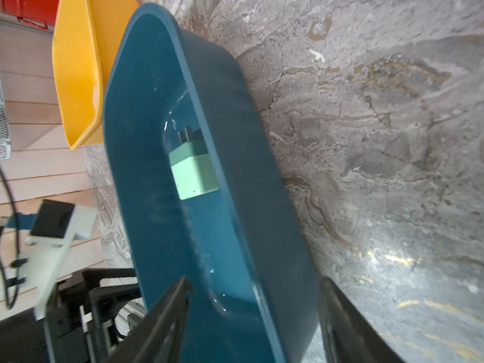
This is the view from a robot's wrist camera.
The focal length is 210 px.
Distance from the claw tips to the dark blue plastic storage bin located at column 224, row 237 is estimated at 11.8 cm.
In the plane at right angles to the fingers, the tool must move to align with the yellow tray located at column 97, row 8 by 16.5 cm left and 12.8 cm up.
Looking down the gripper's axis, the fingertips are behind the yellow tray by 20.3 cm.
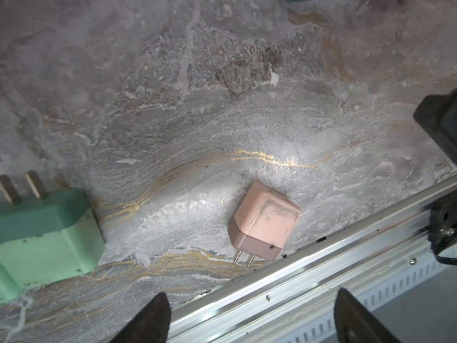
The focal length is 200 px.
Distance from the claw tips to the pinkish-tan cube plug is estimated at 5.5 cm.
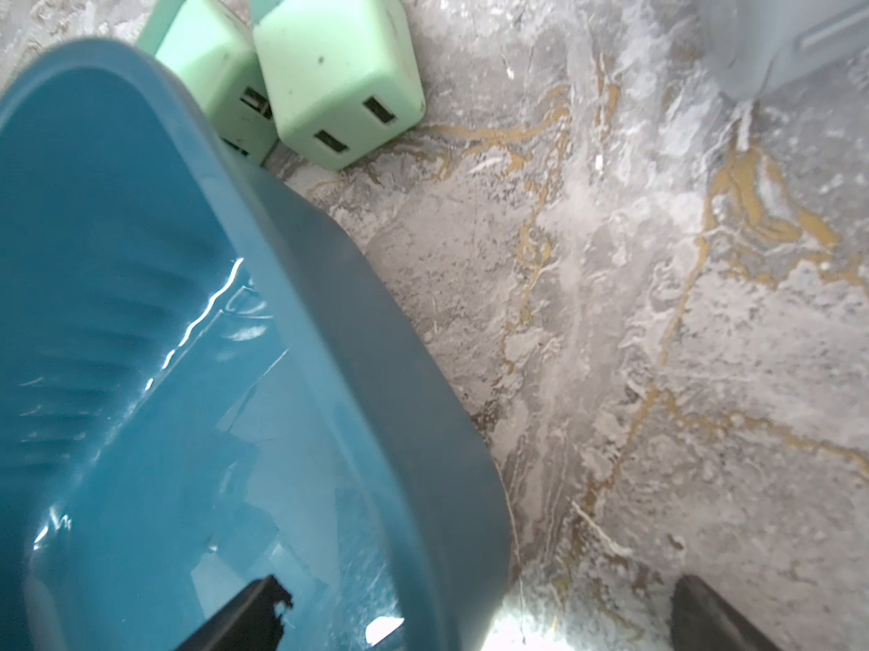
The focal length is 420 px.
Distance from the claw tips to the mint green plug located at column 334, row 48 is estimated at 13.6 cm.
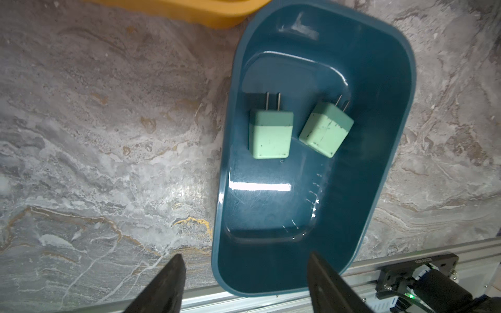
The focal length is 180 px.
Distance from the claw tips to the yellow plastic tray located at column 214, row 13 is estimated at 13.4 cm.
